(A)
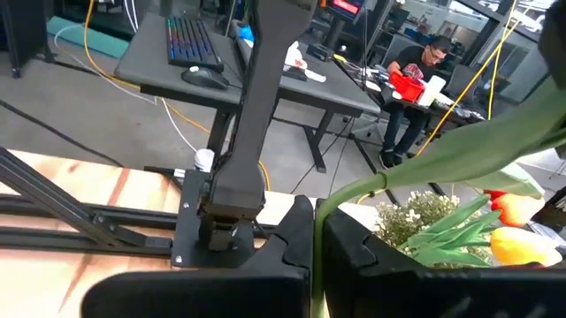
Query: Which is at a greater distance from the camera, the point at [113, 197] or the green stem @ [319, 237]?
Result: point at [113, 197]
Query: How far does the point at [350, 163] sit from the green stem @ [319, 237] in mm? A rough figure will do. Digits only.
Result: 2612
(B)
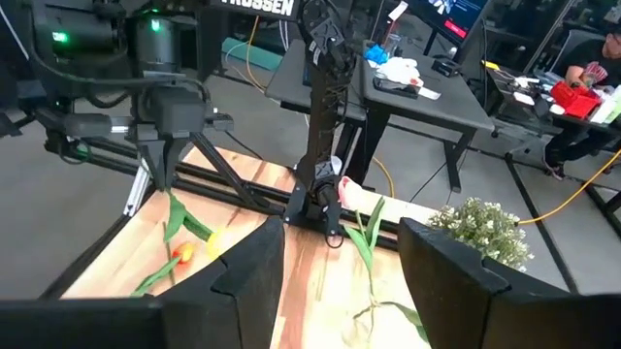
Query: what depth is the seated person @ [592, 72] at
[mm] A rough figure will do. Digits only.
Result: 2176
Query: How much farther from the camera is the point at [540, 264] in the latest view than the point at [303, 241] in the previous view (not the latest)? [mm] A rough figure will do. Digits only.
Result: 1908
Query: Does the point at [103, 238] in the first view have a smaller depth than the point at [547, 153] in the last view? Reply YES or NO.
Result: YES
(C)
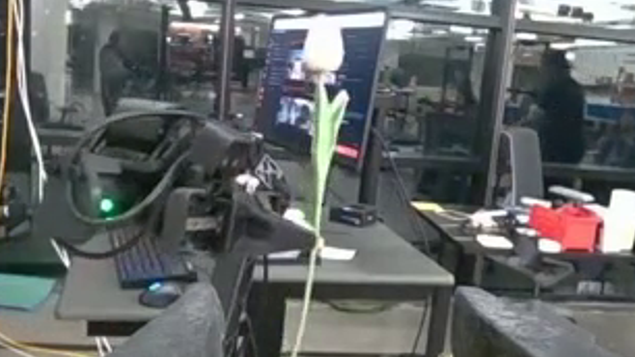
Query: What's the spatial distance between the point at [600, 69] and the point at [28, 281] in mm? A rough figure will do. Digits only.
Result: 3361
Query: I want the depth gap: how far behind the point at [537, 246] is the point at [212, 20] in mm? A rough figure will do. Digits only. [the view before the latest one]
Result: 666
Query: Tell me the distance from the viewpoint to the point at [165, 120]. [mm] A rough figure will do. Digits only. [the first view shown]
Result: 2189
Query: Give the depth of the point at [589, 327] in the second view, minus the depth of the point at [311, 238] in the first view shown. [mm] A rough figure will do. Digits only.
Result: -35
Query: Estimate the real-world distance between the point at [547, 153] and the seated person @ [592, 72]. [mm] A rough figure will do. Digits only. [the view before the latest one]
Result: 747
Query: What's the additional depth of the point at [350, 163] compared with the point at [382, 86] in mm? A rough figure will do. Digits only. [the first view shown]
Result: 505
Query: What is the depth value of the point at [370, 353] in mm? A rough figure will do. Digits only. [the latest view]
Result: 3267
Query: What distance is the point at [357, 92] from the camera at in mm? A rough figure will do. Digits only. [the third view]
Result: 1328
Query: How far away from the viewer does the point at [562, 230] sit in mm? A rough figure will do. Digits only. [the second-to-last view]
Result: 2281
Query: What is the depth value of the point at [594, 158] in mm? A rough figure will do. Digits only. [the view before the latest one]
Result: 3159
